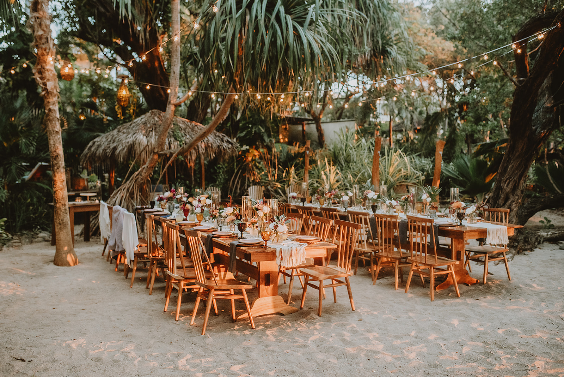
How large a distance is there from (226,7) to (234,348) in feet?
14.8

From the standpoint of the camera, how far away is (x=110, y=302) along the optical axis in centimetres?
479

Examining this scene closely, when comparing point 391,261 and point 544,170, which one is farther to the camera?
point 544,170

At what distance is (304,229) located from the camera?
26.0 feet

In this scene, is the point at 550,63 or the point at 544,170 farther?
the point at 544,170

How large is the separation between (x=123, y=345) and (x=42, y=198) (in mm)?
7620

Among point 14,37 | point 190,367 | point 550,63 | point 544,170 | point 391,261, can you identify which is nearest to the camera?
point 190,367

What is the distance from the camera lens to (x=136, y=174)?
8.20m

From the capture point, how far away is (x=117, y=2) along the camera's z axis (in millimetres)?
8922

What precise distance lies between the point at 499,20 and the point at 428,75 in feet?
15.0

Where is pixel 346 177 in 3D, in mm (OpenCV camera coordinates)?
(1629, -290, 10492)

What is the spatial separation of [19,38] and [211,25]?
6726 millimetres

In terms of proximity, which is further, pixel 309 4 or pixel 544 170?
pixel 544 170

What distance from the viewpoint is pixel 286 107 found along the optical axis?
761cm

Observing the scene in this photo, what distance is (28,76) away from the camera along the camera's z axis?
394 inches

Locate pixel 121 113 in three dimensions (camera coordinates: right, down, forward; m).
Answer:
(-3.84, -1.80, 9.90)

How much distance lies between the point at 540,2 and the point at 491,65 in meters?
1.97

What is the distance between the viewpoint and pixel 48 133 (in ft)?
21.3

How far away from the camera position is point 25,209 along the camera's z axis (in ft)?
30.3

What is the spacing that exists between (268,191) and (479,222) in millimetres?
6243

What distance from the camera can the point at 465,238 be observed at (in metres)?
4.95

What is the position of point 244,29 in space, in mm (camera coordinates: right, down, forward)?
(-515, -2173, 5684)

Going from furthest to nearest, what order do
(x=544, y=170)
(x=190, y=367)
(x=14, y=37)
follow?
1. (x=14, y=37)
2. (x=544, y=170)
3. (x=190, y=367)
